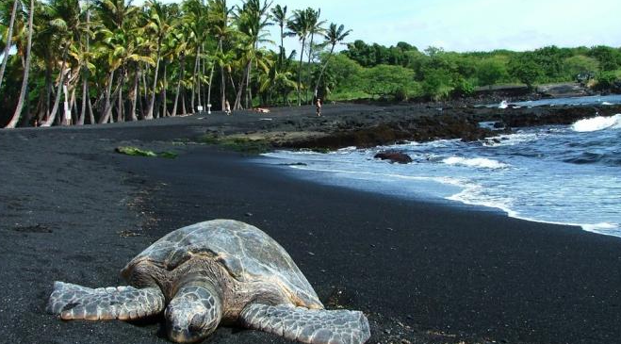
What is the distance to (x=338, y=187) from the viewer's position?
34.1 ft

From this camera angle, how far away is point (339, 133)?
23.1 m

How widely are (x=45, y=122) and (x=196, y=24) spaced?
562 inches

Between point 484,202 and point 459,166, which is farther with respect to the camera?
point 459,166

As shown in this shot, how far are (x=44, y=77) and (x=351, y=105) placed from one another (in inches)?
1286

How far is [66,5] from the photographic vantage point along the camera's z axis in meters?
29.0

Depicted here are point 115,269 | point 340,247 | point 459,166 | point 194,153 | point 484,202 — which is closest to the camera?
point 115,269

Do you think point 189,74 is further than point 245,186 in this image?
Yes

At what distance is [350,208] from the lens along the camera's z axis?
784 cm

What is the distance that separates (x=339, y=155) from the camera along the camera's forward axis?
1861 cm

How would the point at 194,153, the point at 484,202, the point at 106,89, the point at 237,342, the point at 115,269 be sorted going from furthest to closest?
1. the point at 106,89
2. the point at 194,153
3. the point at 484,202
4. the point at 115,269
5. the point at 237,342

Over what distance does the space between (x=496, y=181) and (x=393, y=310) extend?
8131 millimetres

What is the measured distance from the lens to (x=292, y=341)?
2.96 meters

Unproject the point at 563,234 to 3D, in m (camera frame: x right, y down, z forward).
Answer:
(2.91, 0.72, 6.10)

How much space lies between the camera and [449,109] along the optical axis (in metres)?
43.9

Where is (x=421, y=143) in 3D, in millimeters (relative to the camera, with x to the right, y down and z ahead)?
(4581, -1165, 21796)

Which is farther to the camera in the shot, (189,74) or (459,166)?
(189,74)

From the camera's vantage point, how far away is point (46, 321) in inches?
112

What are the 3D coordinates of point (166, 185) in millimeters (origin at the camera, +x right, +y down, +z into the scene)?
(-2512, 230, 9202)

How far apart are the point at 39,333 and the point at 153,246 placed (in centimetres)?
103

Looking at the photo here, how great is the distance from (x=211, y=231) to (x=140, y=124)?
27.9 m

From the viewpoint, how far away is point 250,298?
3313 mm

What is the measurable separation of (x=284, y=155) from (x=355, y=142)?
3.94 metres
